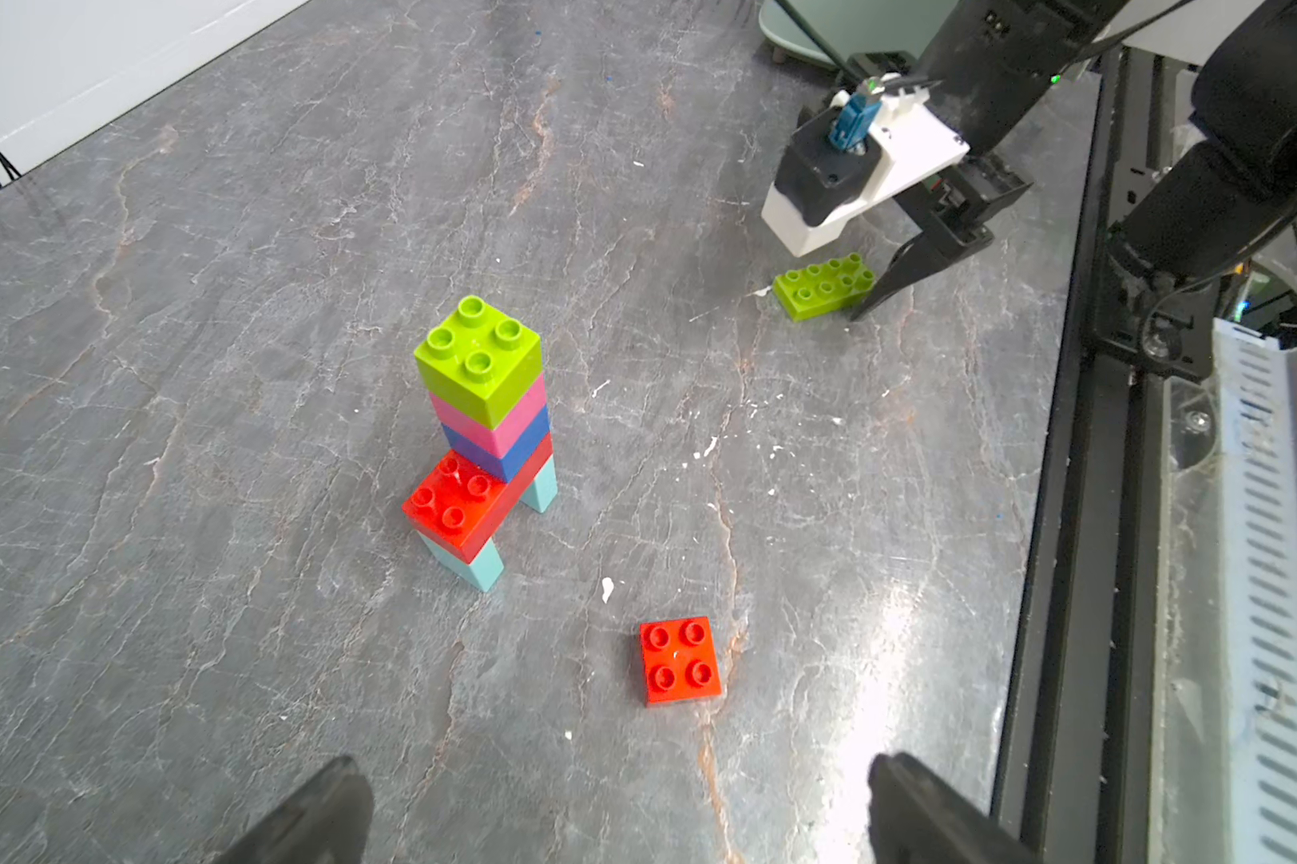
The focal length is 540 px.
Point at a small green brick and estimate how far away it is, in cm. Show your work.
Location: (481, 354)
Endpoints: (434, 328), (525, 391)
Size in the image = sqrt((525 - 434)^2 + (391 - 328)^2) = 111 px
True size ≈ 3.7 cm
Distance = focal length * true size / size in the image = 540 * 3.7 / 111 = 18.0 cm
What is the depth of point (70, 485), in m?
0.283
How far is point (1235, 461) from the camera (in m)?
0.306
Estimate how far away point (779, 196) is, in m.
0.250
